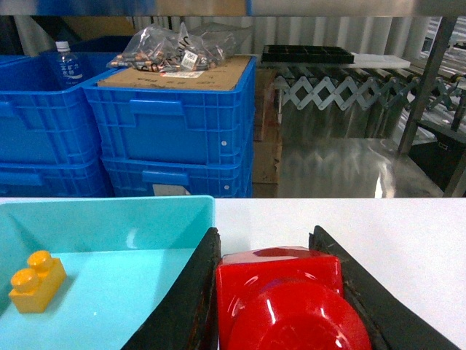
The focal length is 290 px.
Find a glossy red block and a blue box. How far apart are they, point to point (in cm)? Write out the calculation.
Glossy red block: at (282, 302), depth: about 6.1 cm
Blue box: at (182, 127), depth: about 58.8 cm
Gap in the image plane: about 18.0 cm
Depth gap = 58.8 - 6.1 = 52.7 cm
Straight-line distance = sqrt(gap in the image plane^2 + depth gap^2) = sqrt(18.0^2 + 52.7^2) = 55.7 cm
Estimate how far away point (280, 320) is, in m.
0.058
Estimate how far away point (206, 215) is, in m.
0.443
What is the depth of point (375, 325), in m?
0.065
